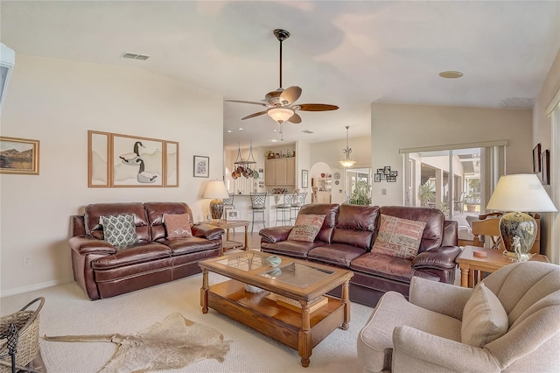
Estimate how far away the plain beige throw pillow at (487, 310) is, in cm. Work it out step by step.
Endpoints: (482, 281), (482, 347)
Actual size ~ 31.9 cm
Size in pixels = 347 - 281 = 66 px
Focal length ~ 290 px
Distance = focal length * actual size / size in pixels = 290 * 31.9 / 66 = 140.2 cm
